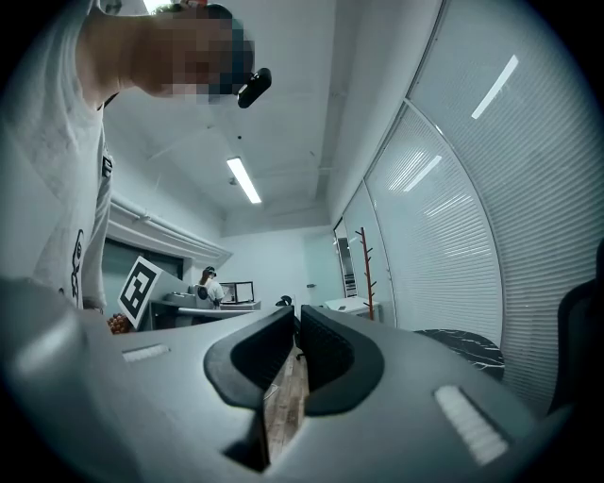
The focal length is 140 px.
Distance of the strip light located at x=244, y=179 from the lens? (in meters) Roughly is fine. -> 2.13 meters
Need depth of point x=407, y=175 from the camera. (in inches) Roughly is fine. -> 40 inches
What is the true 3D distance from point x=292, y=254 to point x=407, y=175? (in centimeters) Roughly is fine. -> 301 centimeters
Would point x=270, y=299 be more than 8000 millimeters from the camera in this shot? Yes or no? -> No
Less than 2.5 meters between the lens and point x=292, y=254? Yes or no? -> No
